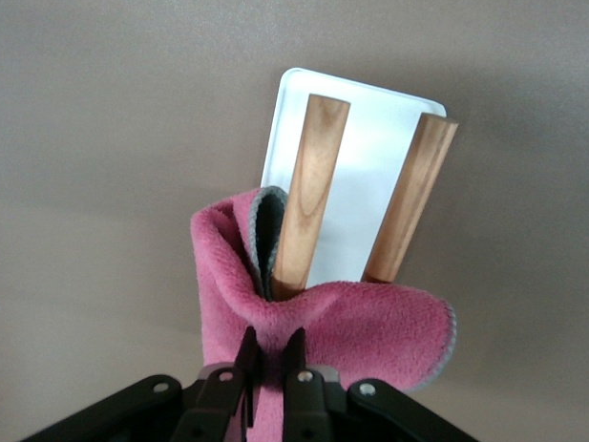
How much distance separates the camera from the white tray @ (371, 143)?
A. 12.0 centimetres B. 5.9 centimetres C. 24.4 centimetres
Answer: C
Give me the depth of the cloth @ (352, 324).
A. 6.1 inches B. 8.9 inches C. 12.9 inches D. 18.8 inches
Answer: A
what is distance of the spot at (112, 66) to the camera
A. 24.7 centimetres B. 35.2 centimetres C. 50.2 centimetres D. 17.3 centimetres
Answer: A
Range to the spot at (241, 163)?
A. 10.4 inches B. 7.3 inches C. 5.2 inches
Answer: A
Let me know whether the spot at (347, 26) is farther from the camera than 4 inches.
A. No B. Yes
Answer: B
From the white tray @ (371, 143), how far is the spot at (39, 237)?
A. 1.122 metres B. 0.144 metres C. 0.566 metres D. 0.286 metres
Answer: D
